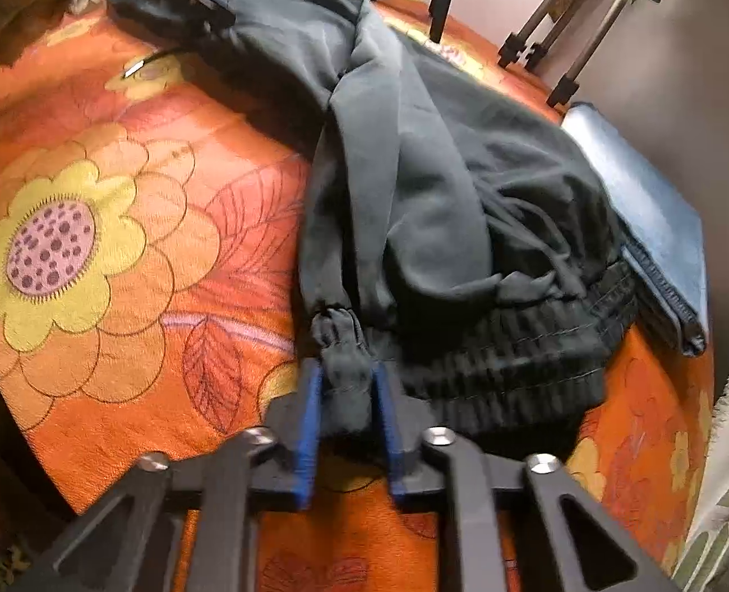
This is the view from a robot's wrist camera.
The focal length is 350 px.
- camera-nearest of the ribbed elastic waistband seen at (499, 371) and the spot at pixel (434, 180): ribbed elastic waistband seen at (499, 371)
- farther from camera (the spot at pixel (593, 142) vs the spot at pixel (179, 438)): spot at pixel (593, 142)
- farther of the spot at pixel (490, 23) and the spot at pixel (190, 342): spot at pixel (490, 23)
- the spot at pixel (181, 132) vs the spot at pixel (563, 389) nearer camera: spot at pixel (563, 389)
